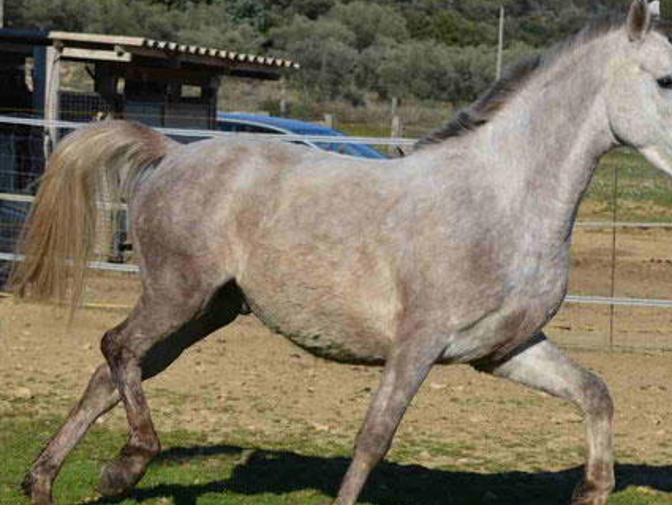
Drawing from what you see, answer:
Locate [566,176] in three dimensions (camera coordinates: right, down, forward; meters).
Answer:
(0.93, -0.31, 5.23)

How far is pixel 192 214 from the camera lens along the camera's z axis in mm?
5521

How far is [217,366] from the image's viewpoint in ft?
30.9

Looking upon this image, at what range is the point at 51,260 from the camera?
6116mm

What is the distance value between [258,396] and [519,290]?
386cm

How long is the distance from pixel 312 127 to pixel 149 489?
43.4 ft

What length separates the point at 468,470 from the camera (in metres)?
6.87

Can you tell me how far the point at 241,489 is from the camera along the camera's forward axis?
6.25 m

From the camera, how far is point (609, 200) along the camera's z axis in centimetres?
2299

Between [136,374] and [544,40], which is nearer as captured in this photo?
[136,374]

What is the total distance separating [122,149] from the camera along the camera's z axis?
6.02 m

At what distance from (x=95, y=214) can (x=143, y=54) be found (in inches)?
379

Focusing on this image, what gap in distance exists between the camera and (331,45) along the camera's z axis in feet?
161

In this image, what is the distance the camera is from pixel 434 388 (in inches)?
355

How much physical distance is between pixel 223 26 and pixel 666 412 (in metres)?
46.9

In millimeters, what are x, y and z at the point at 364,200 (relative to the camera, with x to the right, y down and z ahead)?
(116, -212, 5288)

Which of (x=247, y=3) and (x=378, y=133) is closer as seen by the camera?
(x=378, y=133)

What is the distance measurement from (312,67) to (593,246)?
30598mm

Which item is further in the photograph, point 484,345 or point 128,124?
point 128,124

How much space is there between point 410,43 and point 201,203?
49.2 meters

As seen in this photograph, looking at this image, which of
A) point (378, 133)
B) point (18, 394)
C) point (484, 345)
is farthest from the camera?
point (378, 133)

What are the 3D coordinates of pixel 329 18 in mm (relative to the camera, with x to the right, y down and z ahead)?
(-301, -11565, 64586)

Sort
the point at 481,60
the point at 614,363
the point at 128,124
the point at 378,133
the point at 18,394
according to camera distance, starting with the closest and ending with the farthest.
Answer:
the point at 128,124 → the point at 18,394 → the point at 614,363 → the point at 378,133 → the point at 481,60
